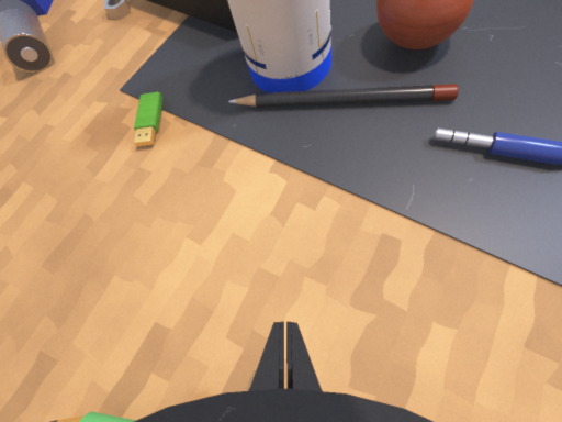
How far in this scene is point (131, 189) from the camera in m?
0.223

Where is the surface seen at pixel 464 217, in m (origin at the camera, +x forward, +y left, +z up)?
(0.177, -0.096, -0.003)

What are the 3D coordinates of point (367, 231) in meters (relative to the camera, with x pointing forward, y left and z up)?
(0.184, -0.047, -0.011)

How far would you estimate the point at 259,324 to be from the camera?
0.567 ft

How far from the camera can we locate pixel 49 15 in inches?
12.96

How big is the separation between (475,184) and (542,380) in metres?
0.096

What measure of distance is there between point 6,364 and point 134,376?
78mm

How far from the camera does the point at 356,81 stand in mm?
228

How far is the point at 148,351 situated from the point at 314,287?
0.093 m

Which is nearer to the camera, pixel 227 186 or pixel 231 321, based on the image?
pixel 231 321

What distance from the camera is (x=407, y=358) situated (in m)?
0.156

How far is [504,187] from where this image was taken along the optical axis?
181 millimetres

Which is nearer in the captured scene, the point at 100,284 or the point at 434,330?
the point at 434,330

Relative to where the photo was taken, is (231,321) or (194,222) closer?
(231,321)

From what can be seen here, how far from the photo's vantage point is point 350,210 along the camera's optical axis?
0.191 metres

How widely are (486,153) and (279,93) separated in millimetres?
129

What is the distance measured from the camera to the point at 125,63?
0.917 feet
